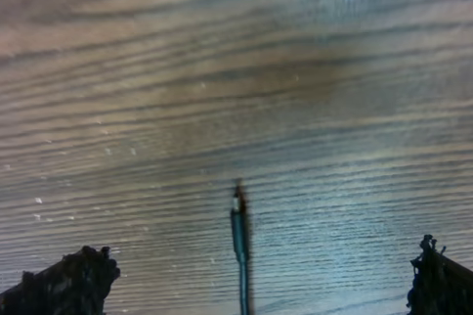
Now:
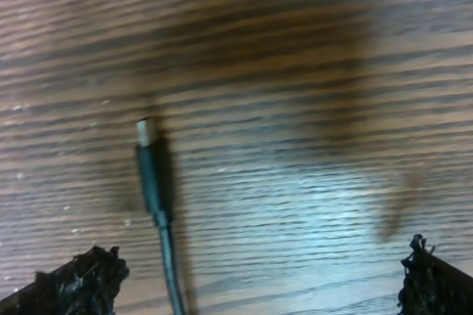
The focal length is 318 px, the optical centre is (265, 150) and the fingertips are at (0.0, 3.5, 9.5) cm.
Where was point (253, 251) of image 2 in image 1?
[297, 281]
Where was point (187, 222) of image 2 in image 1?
[253, 260]
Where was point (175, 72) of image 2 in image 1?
[254, 167]
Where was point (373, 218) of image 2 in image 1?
[379, 257]
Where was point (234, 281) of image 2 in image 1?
[283, 303]
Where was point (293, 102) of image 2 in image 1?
[327, 184]
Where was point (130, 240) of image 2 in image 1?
[213, 272]
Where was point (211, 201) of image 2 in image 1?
[271, 245]
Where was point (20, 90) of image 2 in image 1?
[156, 176]
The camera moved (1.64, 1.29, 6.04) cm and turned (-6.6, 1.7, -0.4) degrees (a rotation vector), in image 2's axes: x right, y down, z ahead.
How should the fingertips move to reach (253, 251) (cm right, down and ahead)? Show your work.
In image 1: (297, 281)
Lens distortion: small
Without the rotation = (297, 281) rotated by (6.6, -1.7, 0.4) degrees = (286, 240)
Disparity in x = 286 - 253 = 33 px
Pixels from centre = 286 - 265 = 21 px
Depth = (focal length * move right - pixels from centre * move ahead) / disparity = (318 * 1.64 - 21 * 6.04) / 33 = (521.52 - 126.84) / 33 = 394.68 / 33 = 12.0 cm
Right of the camera = (x - centre x) * depth / focal length = (253 - 265) * 12.0 / 318 = -0.5 cm
Down from the camera = (y - centre y) * depth / focal length = (251 - 150) * 12.0 / 318 = 3.8 cm
From the fingertips = (right, down, depth) - fingertips = (-0.5, 3.8, 12.0) - (0.0, 3.5, 9.5) = (-0.5, 0.3, 2.5) cm
Would closing now pinch that exact spot? no
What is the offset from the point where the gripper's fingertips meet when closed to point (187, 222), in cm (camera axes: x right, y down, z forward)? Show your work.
In image 1: (253, 260)
Lens distortion: small
Without the rotation = (253, 260) rotated by (6.6, -1.7, 0.4) degrees = (243, 220)
Disparity in x = 243 - 187 = 56 px
Pixels from centre = 243 - 265 = -22 px
Depth = (focal length * move right - pixels from centre * move ahead) / disparity = (318 * 1.64 - (-22) * 6.04) / 56 = (521.52 - (-132.88)) / 56 = 654.4 / 56 = 11.7 cm
Right of the camera = (x - centre x) * depth / focal length = (187 - 265) * 11.7 / 318 = -2.9 cm
Down from the camera = (y - centre y) * depth / focal length = (222 - 150) * 11.7 / 318 = 2.6 cm
From the fingertips = (right, down, depth) - fingertips = (-2.9, 2.6, 11.7) - (0.0, 3.5, 9.5) = (-2.9, -0.9, 2.2) cm
Would closing now pinch that exact spot? no
